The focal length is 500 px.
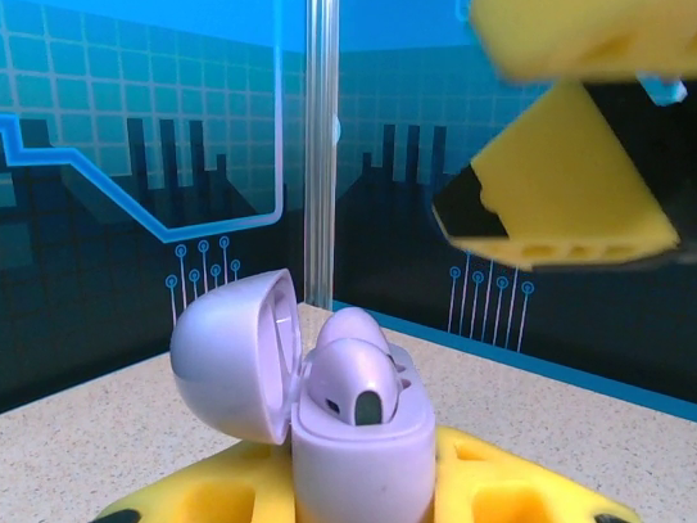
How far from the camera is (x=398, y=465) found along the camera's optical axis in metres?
0.060

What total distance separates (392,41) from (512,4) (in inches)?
28.87

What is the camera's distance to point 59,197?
550mm

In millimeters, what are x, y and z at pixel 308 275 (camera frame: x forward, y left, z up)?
(887, 70, -25)

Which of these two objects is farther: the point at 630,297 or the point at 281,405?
the point at 630,297

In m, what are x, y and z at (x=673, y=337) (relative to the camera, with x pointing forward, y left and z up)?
(0.580, -0.387, -0.090)

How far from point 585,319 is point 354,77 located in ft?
1.617

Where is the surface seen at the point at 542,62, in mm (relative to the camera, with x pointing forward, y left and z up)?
(63, -24, 25)

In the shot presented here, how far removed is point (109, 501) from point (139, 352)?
11.25 inches

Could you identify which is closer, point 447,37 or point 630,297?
point 630,297

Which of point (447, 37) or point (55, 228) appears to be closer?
point (55, 228)

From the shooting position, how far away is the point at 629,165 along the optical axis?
5.28 inches

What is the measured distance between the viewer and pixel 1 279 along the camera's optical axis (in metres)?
0.519

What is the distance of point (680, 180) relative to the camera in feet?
0.435

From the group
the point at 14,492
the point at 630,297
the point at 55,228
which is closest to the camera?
the point at 14,492

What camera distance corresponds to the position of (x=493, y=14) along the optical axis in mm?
66

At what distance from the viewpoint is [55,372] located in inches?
22.77

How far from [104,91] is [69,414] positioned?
1.161ft

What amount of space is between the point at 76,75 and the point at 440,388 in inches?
21.02

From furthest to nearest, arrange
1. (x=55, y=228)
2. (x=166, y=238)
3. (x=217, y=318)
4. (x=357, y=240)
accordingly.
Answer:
(x=357, y=240)
(x=166, y=238)
(x=55, y=228)
(x=217, y=318)

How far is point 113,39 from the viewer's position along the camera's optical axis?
56.9 cm

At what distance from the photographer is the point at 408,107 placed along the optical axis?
2.432ft

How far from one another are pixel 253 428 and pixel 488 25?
0.203ft
